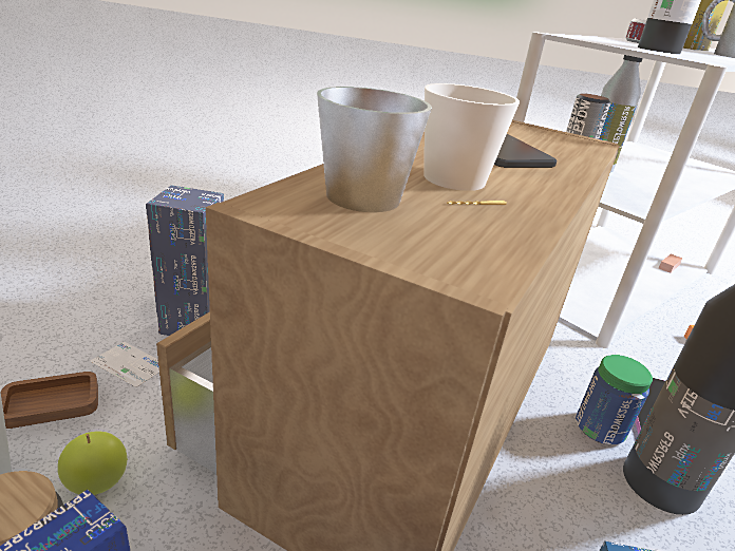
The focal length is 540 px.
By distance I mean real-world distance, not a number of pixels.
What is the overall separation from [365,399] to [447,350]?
0.267 feet

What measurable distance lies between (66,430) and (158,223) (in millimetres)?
264

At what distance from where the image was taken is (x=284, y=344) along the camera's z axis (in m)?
0.394

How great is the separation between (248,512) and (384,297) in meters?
0.305

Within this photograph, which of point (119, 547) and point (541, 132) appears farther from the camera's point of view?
point (541, 132)

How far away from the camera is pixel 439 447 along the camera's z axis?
357 millimetres

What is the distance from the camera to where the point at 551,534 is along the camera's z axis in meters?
0.549

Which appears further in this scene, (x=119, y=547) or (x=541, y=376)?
(x=541, y=376)

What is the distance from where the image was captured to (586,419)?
2.211 ft

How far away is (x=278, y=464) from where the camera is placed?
0.456 meters

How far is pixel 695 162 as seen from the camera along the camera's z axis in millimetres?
1134

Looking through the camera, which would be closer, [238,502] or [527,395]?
[238,502]

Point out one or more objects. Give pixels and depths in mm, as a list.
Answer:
- cup [465,133]: 445 mm
- bottle [717,387]: 515 mm
- jar [614,399]: 637 mm

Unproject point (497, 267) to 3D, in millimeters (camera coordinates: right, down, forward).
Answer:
(85, -5, 350)

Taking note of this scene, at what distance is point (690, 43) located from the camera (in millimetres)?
946

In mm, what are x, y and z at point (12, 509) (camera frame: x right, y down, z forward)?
(-254, 167, 382)

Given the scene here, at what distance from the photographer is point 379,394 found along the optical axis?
0.365 meters

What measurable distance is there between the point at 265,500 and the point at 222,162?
3.706 feet
